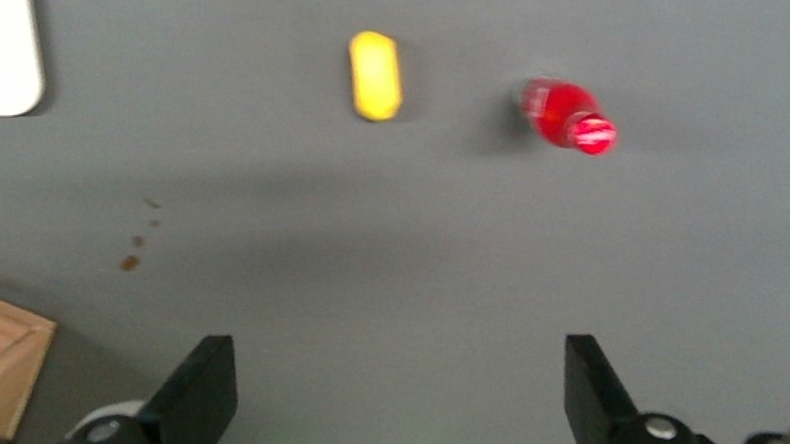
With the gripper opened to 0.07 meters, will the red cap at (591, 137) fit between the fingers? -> yes
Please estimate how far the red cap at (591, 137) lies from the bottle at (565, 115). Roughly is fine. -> I get 4 centimeters.
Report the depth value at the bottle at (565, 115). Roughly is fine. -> It's roughly 41 centimeters from the lens.
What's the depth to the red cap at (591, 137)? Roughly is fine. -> Roughly 38 centimeters.
